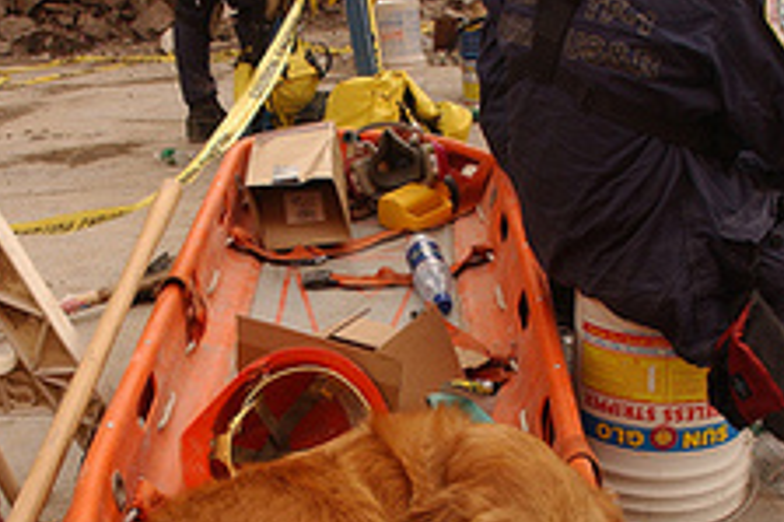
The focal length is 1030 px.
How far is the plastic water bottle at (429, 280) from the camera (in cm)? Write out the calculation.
Edge pixels: (423, 234), (444, 316)
Actual span ≈ 36.4 cm
Apparent span = √((444 − 423)² + (316 − 234)²) = 85 px
Distance = focal length × actual span / apparent span = 1030 × 36.4 / 85 = 441.1 cm
